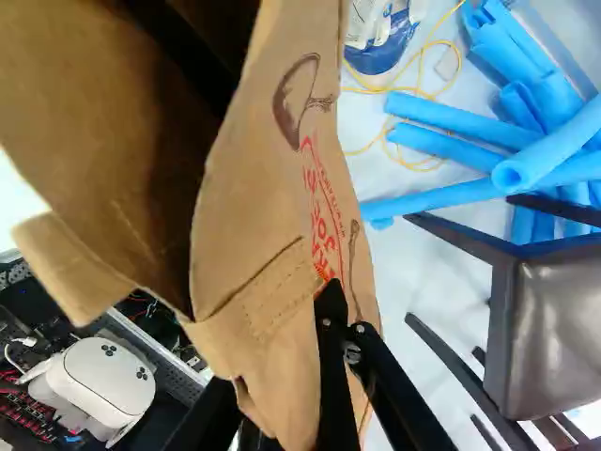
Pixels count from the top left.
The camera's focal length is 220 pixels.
Calculate the distance from the surface at [470, 234] to the surface at [233, 412]. A rough figure will do. Answer: About 527 mm.
what is distance of the surface at [470, 234] to the camera
A rough figure will do. Answer: About 464 mm.
Next: the surface at [506, 254] or the surface at [193, 430], which is closer to the camera? Answer: The surface at [193, 430].
